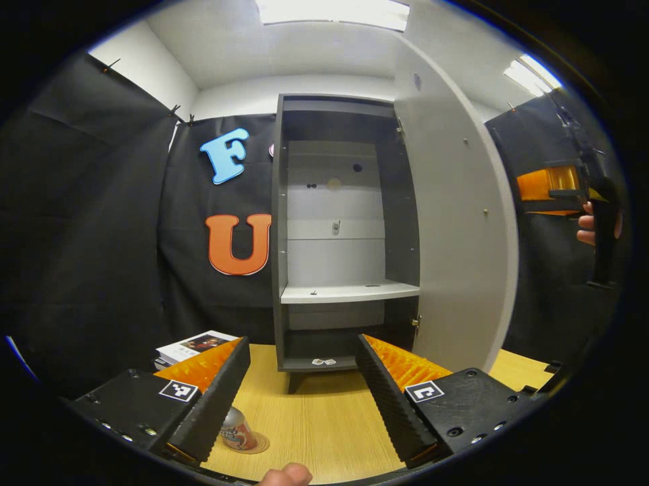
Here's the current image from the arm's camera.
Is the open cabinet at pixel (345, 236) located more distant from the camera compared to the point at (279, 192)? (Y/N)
Y
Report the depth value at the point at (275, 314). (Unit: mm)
426 millimeters
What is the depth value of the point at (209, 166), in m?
0.865 meters
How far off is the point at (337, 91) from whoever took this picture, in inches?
48.7 inches
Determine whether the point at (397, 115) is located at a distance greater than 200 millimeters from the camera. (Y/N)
Y
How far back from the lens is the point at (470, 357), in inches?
10.0 inches
